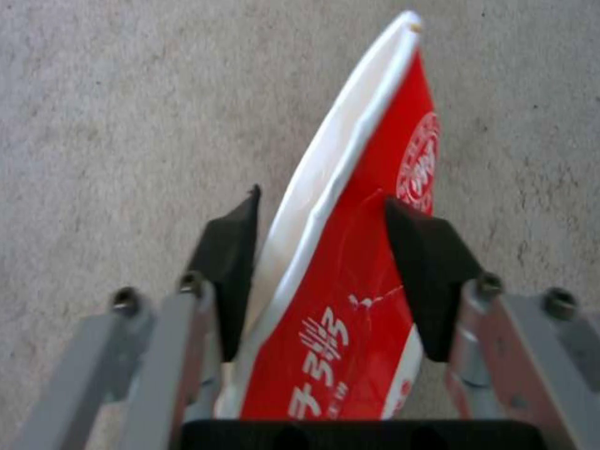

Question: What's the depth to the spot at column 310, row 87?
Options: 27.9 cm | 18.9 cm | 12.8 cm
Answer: 18.9 cm

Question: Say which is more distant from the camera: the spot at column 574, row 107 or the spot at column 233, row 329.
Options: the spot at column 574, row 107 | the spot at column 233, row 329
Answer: the spot at column 574, row 107

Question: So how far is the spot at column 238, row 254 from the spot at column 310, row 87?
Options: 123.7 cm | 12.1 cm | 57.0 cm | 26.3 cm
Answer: 12.1 cm

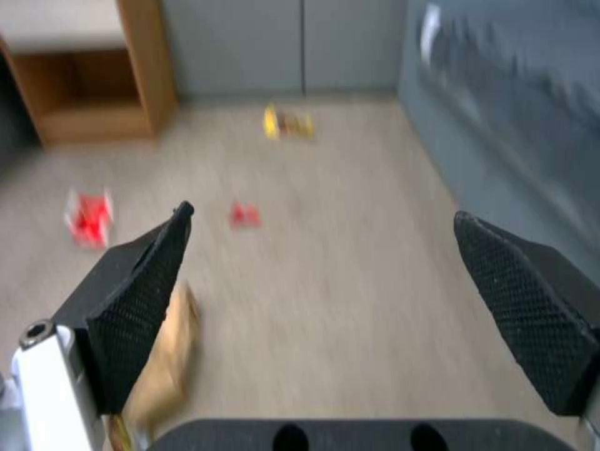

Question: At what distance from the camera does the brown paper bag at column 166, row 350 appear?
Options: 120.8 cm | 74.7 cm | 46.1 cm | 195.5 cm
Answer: 46.1 cm

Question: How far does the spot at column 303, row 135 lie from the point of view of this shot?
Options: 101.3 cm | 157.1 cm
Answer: 101.3 cm

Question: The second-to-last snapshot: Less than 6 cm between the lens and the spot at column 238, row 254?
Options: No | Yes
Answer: No

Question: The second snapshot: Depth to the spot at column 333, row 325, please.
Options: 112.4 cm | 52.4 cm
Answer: 52.4 cm

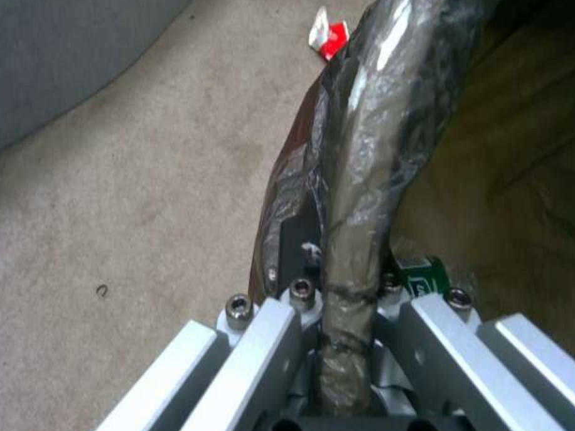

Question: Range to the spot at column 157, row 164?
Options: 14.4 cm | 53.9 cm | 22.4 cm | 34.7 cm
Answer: 53.9 cm

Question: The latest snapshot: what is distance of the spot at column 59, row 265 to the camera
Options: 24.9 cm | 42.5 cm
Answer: 42.5 cm

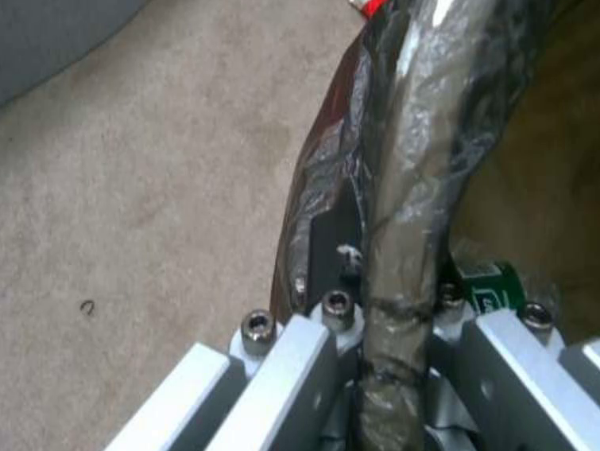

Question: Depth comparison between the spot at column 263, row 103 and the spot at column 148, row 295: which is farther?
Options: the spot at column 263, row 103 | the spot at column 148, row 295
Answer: the spot at column 263, row 103

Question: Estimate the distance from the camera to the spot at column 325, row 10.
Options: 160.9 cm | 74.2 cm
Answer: 74.2 cm

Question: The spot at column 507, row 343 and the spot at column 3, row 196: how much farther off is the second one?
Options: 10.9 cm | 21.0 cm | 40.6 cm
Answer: 40.6 cm

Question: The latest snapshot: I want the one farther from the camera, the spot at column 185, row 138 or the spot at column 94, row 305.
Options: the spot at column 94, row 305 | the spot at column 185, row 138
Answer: the spot at column 185, row 138

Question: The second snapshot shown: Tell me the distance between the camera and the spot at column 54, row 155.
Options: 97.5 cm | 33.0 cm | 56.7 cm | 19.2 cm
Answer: 97.5 cm

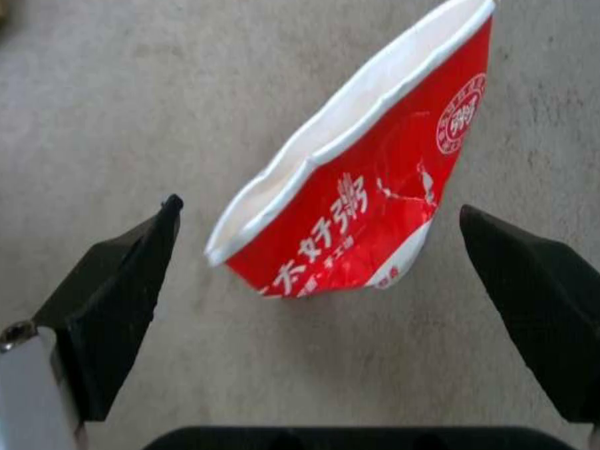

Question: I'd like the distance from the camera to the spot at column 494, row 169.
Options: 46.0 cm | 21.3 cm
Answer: 21.3 cm

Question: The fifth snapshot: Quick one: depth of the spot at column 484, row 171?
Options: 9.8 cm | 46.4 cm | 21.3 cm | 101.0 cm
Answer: 21.3 cm

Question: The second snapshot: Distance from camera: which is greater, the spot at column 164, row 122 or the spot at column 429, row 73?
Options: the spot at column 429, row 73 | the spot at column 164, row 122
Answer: the spot at column 164, row 122

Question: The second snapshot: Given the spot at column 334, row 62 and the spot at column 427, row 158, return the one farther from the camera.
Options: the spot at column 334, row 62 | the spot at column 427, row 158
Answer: the spot at column 334, row 62

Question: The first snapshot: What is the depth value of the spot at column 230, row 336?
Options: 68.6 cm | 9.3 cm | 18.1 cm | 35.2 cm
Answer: 9.3 cm

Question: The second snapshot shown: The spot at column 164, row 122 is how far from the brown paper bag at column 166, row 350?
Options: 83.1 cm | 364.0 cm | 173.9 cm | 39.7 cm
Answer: 83.1 cm

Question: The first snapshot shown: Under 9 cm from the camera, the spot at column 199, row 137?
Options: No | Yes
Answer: No

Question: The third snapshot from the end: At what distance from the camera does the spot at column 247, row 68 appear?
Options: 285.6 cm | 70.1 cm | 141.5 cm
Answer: 70.1 cm

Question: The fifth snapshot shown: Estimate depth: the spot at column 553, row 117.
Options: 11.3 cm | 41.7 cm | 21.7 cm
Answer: 21.7 cm

